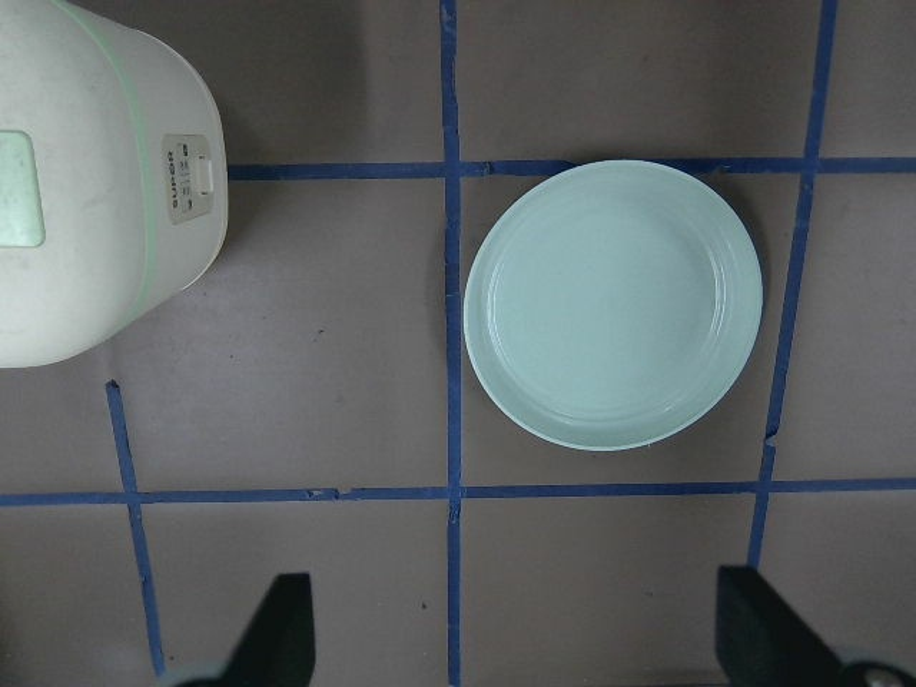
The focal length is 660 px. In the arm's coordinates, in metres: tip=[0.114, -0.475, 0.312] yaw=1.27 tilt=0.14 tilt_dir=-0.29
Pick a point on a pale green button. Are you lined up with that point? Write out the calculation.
Pale green button: pixel (20, 201)
Spot straight below the gripper: (478, 327)
Offset right in the picture ≈ -0.184 m
Offset up in the picture ≈ 0.091 m
Picture right, in the arm's axes = (cos(yaw), sin(yaw)) = (cos(1.27), sin(1.27)) = (0.296, 0.955)
Picture up, in the arm's axes = (-sin(yaw), cos(yaw)) = (-0.955, 0.296)
Move = offset right × picture right + offset up × picture up = -0.184 × (0.296, 0.955) + 0.091 × (-0.955, 0.296) = (-0.141, -0.149) m
New position = tip + move = (0.114, -0.475) + (-0.141, -0.149) = (-0.027, -0.624) m
Distance to move = √((-0.141)² + (-0.149)²) = 0.205 m
Lined up (within 0.02 m)? 0.205 ≥ 0.02, so no
